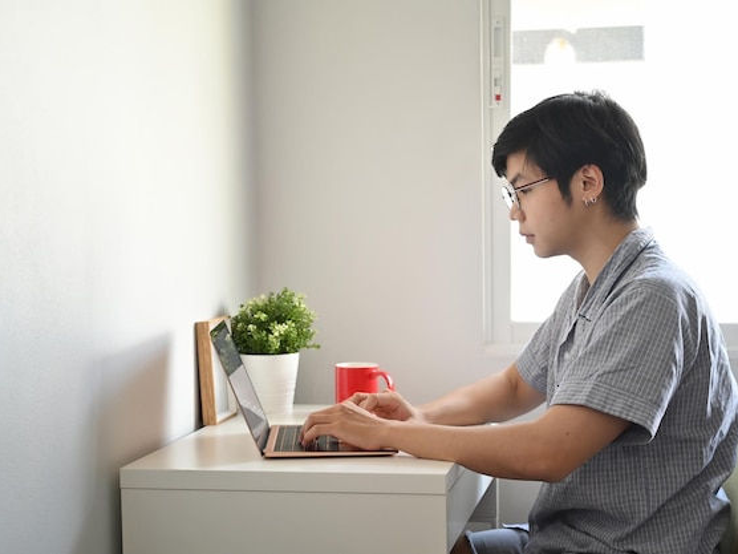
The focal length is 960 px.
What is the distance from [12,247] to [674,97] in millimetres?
1694

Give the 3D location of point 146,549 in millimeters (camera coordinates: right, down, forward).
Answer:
(-370, 453, 1594)

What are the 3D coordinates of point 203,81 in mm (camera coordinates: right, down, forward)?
(-358, -423, 2077)

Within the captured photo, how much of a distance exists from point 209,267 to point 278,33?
71cm

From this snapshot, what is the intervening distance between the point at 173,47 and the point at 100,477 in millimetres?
855

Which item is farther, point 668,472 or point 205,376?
point 205,376

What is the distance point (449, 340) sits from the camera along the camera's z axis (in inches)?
95.0

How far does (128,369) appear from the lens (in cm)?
168

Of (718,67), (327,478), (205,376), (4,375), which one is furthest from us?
(718,67)

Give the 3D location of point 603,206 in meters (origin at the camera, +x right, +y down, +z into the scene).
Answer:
(0.39, -0.12, 1.59)

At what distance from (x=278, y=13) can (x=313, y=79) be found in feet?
0.63

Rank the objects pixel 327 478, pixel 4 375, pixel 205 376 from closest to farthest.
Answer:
pixel 4 375
pixel 327 478
pixel 205 376

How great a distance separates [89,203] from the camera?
1.52 metres

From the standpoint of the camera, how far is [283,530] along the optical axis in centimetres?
156

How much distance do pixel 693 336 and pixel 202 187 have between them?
1089 millimetres

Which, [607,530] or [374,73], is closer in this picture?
[607,530]

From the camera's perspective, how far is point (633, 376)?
137 centimetres

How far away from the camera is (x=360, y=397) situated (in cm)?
183

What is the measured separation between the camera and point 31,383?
1350 mm

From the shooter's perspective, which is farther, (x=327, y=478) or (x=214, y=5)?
(x=214, y=5)

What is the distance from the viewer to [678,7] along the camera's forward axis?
2.36m

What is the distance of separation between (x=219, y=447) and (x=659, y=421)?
806 mm

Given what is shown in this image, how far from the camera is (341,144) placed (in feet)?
8.01
